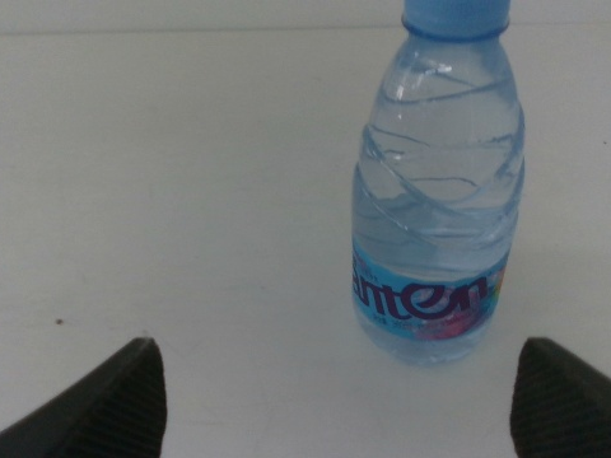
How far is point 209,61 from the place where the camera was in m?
0.503

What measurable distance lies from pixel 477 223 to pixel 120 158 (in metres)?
0.276

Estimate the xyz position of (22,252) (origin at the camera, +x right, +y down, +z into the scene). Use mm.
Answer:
(-160, 13, 327)

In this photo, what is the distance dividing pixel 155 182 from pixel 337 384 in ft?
0.625

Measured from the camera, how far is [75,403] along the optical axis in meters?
0.088

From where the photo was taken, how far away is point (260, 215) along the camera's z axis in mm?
341

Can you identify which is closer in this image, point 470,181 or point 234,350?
point 470,181

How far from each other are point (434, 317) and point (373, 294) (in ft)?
0.083

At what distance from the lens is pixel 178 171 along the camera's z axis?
1.250ft

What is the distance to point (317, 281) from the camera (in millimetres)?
298

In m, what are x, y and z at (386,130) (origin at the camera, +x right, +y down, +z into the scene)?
(0.027, -0.033, 0.190)

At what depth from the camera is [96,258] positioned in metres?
0.320

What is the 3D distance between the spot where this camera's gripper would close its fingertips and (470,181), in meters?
0.095

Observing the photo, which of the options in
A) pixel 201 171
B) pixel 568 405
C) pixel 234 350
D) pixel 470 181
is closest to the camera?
pixel 568 405

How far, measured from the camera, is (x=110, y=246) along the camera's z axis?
1.072ft

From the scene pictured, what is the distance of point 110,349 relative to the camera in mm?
273

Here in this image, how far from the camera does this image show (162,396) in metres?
0.117

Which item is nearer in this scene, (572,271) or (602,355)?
(602,355)

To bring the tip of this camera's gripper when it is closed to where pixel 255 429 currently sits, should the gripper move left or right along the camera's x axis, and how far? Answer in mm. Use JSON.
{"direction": "left", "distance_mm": 28}

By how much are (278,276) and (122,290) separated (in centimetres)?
8.1

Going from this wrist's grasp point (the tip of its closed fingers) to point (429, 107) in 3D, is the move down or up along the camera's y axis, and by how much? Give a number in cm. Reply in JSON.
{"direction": "up", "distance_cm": 6.9}

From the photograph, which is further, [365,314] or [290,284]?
[290,284]

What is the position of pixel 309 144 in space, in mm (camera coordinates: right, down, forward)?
(3, -59, 398)

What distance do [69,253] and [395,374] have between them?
0.630 ft

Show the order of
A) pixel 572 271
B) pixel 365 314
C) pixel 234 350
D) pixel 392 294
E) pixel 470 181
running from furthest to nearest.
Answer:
pixel 572 271 → pixel 234 350 → pixel 365 314 → pixel 392 294 → pixel 470 181

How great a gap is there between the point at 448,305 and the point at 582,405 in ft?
0.429

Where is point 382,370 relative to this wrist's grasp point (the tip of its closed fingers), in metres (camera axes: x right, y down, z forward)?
(0.027, 0.031, 0.136)
